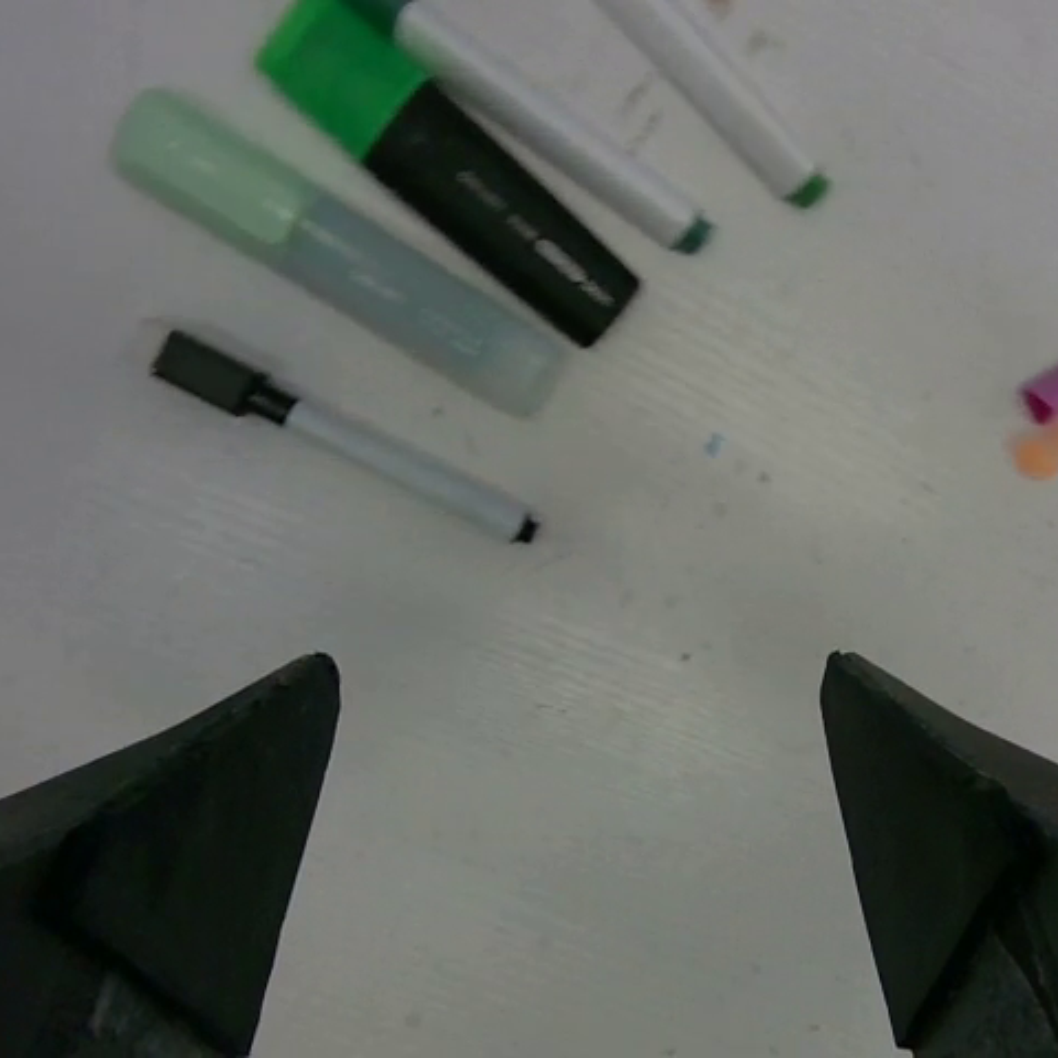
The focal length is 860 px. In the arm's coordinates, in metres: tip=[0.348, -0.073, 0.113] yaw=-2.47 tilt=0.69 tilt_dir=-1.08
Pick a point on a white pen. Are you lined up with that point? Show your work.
White pen: pixel (190, 364)
Where the gripper would land if lowered vertically: (551, 561)
Offset right in the picture ≈ -0.090 m
Offset up in the picture ≈ 0.055 m
Picture right, in the arm's axes = (cos(yaw), sin(yaw)) = (cos(-2.47), sin(-2.47)) = (-0.783, -0.622)
Picture up, in the arm's axes = (-sin(yaw), cos(yaw)) = (0.622, -0.783)
Move = offset right × picture right + offset up × picture up = -0.090 × (-0.783, -0.622) + 0.055 × (0.622, -0.783) = (0.105, 0.013) m
Goal = tip + move = (0.348, -0.073) + (0.105, 0.013) = (0.453, -0.060) m
Length of the move = √(0.105² + 0.013²) = 0.106 m
Lined up (within 0.02 m)? 0.106 ≥ 0.02, so no
